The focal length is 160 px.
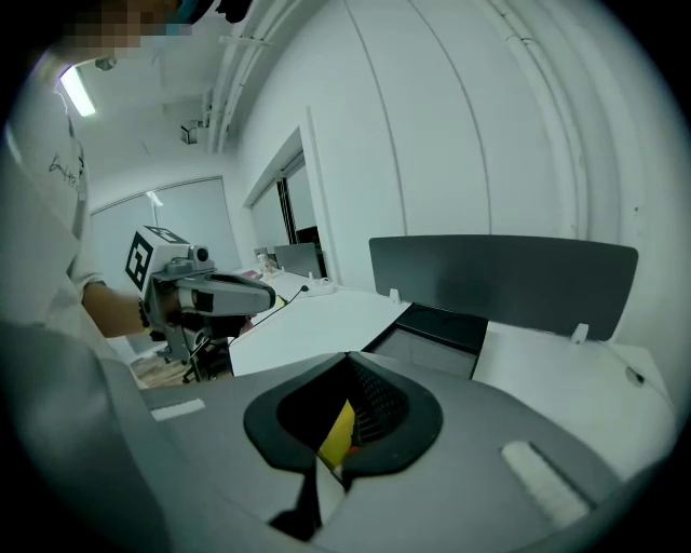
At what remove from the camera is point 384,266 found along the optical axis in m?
0.60

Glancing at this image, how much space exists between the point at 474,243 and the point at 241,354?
0.76 meters

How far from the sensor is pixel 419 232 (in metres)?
0.58

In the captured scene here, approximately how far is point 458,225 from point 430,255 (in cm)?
16.1

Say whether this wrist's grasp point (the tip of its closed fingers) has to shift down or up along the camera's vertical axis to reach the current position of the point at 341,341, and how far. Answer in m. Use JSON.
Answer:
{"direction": "down", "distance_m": 0.150}

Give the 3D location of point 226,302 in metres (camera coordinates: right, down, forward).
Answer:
(-0.121, 0.030, 0.140)

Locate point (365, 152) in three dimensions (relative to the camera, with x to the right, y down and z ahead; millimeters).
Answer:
(77, -522, 610)

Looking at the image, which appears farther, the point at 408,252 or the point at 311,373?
the point at 408,252

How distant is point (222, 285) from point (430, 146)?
26.15 inches

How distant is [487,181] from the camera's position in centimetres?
35.5

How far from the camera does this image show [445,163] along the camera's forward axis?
1.385 feet

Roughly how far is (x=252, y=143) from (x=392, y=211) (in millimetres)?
2079

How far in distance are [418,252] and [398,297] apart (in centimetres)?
19.6

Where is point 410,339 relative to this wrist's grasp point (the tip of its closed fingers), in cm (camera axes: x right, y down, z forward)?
(14.6, 9.4, 22.5)

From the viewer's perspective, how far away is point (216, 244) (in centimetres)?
218.7

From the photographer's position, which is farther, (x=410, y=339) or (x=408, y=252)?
(x=408, y=252)

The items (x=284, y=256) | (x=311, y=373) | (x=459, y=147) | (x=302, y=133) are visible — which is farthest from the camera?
(x=284, y=256)

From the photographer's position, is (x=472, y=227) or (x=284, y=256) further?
(x=284, y=256)

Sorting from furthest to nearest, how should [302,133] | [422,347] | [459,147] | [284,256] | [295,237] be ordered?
[295,237]
[284,256]
[302,133]
[459,147]
[422,347]

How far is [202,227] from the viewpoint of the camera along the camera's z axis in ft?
6.59

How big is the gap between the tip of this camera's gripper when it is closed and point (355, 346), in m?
0.36

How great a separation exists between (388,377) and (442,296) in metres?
0.48

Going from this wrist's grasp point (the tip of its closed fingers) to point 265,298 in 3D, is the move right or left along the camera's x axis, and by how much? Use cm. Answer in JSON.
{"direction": "left", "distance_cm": 7.9}

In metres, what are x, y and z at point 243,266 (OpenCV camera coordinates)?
(-1.776, -0.117, 2.502)

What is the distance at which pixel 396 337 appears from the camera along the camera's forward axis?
34.8 centimetres

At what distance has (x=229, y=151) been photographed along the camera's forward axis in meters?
2.04

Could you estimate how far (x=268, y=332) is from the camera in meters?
0.57
